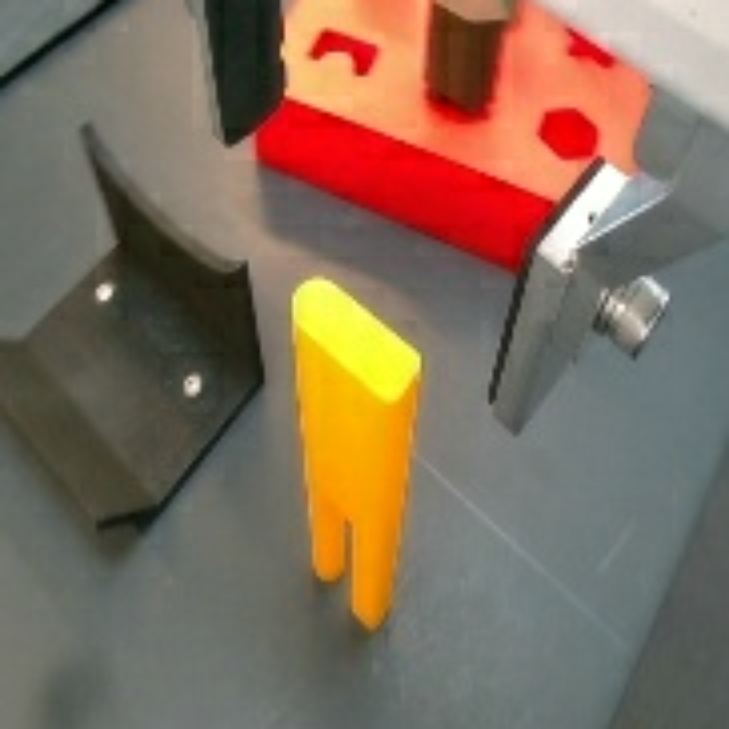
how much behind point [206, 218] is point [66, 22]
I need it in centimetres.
Roughly 7.3 cm.
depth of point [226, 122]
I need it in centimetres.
Roughly 15.2 cm.
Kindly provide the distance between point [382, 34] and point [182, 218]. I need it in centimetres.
Roughly 15.6 cm.
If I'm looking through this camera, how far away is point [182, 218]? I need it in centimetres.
Roughly 39.6 cm.
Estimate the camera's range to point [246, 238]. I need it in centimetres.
Roughly 39.0 cm.
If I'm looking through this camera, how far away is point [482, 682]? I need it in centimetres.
Roughly 28.0 cm.
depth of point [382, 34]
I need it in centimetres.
Roughly 39.8 cm.
